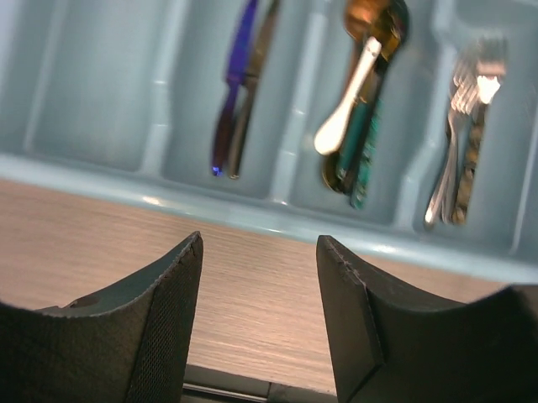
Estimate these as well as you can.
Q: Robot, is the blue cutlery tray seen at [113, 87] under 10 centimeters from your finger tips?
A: nope
